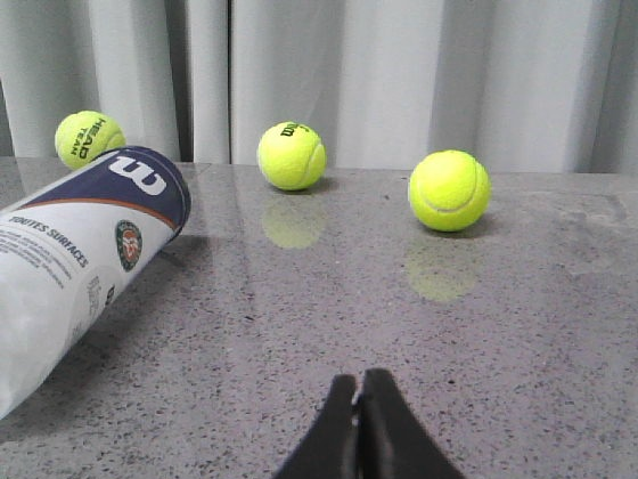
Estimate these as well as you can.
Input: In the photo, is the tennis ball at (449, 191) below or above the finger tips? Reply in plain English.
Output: In the photo, the tennis ball at (449, 191) is above the finger tips.
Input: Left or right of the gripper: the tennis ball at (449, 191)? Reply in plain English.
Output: With the gripper as reference, the tennis ball at (449, 191) sits to the right.
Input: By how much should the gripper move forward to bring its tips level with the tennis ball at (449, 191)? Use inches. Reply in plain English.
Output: Looking down the gripper's axis, the fingertips are behind the tennis ball at (449, 191) by 13.2 inches.
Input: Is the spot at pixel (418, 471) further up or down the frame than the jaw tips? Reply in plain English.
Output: In the frame, the spot at pixel (418, 471) appears further down.
